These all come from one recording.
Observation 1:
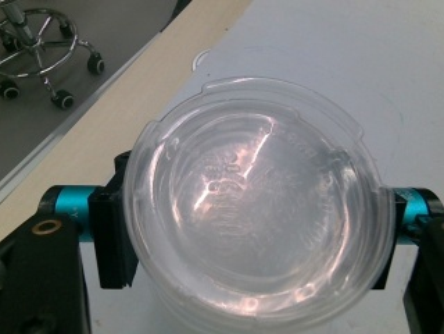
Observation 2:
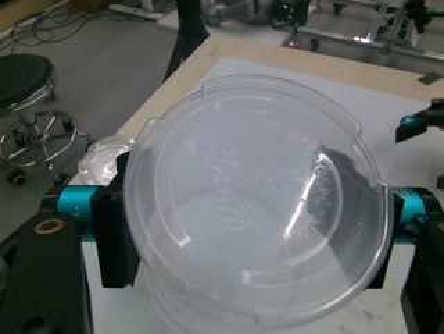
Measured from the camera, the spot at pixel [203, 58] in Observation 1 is 34.4 centimetres away.
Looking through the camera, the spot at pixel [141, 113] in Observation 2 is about 53.9 centimetres away.
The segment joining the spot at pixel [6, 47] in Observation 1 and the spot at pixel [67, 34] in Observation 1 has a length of 22.9 centimetres.
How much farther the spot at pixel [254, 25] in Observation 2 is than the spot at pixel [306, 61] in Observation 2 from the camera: 130.6 centimetres.
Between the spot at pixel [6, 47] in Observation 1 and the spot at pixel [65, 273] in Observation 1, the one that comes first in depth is the spot at pixel [65, 273] in Observation 1.
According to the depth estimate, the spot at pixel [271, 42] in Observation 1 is 33.2 centimetres from the camera.
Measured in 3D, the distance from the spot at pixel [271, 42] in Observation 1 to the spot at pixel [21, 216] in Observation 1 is 30.1 centimetres.
